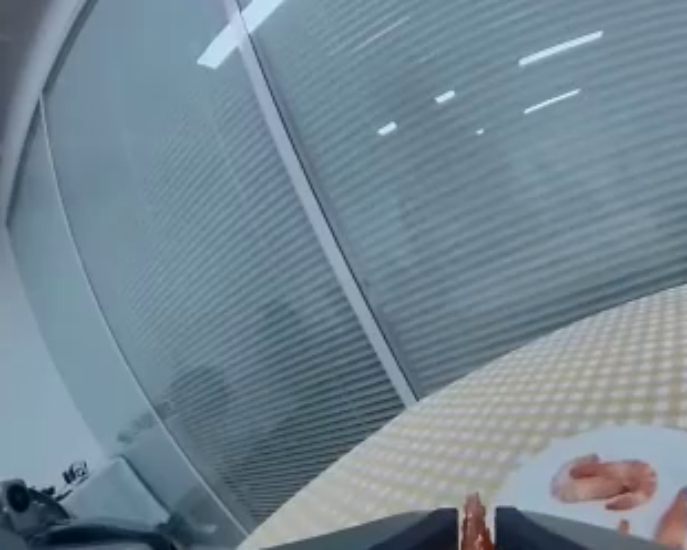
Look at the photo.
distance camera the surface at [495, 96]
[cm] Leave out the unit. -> 49.8
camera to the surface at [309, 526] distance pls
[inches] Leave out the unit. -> 11.0
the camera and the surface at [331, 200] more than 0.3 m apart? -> yes
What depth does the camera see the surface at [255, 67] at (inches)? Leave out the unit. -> 28.3
